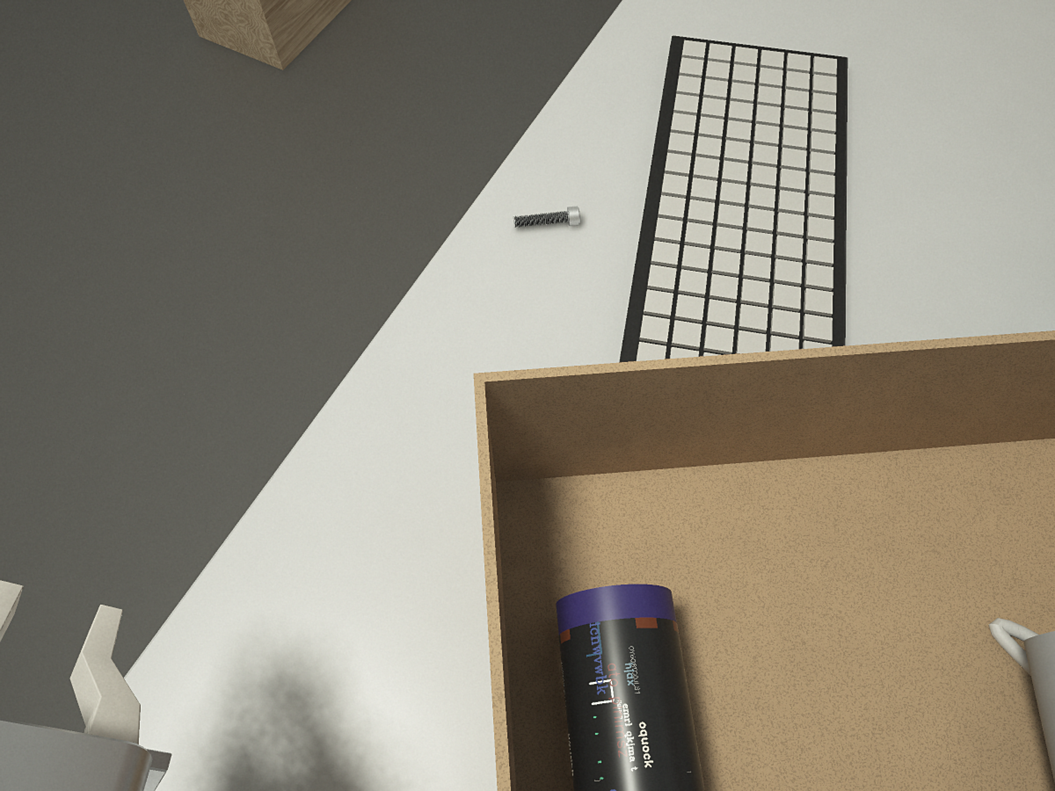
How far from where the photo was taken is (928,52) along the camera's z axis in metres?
0.600

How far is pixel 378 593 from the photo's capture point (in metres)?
0.412

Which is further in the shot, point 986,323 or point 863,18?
point 863,18

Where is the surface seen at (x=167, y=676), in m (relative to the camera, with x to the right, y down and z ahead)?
(-0.180, 0.140, 0.393)

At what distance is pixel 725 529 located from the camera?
42.4cm

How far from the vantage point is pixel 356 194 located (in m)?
1.571

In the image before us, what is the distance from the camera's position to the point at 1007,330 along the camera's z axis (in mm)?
485

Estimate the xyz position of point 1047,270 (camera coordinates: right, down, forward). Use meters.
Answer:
(0.334, -0.081, 0.505)

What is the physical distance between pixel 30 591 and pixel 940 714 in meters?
1.279

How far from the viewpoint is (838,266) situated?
49.0 cm

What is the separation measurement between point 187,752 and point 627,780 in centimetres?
21.2

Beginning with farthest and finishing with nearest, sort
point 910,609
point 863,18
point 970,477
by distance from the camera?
point 863,18
point 970,477
point 910,609

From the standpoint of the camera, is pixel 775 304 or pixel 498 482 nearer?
pixel 498 482

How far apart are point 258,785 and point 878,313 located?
435 millimetres

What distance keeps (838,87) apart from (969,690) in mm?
406

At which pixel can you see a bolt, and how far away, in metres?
(549, 218), 0.516 metres

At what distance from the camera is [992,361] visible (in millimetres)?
355

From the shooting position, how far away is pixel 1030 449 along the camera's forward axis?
1.458ft
